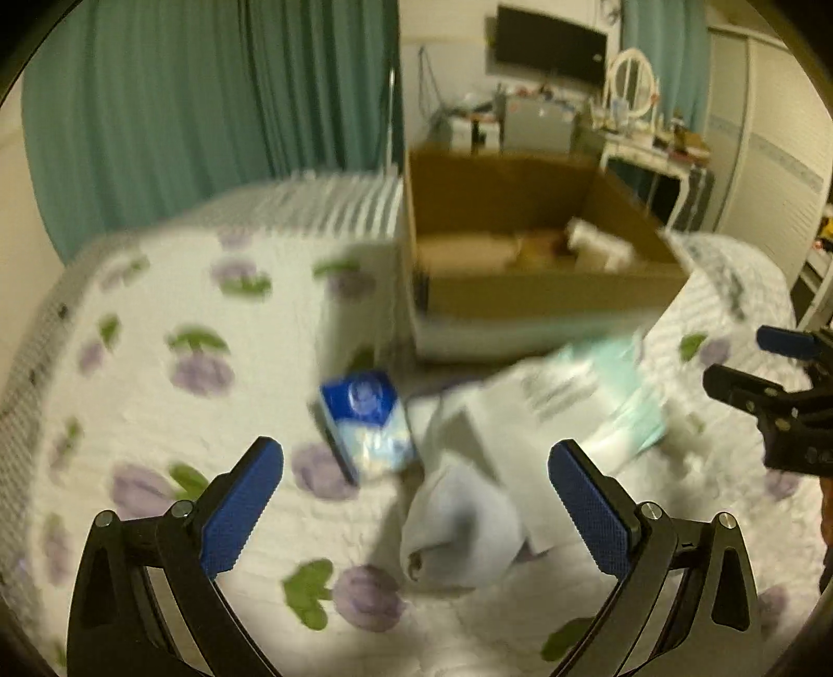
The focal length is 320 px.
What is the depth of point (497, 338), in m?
0.202
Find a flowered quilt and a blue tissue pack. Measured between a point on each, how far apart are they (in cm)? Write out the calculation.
Flowered quilt: pixel (203, 344), depth ≈ 20.2 cm
Blue tissue pack: pixel (363, 408), depth ≈ 20.1 cm
Gap across the image ≈ 13.0 cm
Depth gap = 20.2 − 20.1 = 0.1 cm
Straight-line distance = √(gap across the image² + depth gap²) = √(13.0² + 0.1²) = 13.0 cm
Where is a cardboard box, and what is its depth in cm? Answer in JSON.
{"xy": [510, 313], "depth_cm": 18.4}
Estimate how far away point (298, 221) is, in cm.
35.1
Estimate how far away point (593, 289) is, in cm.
17.2
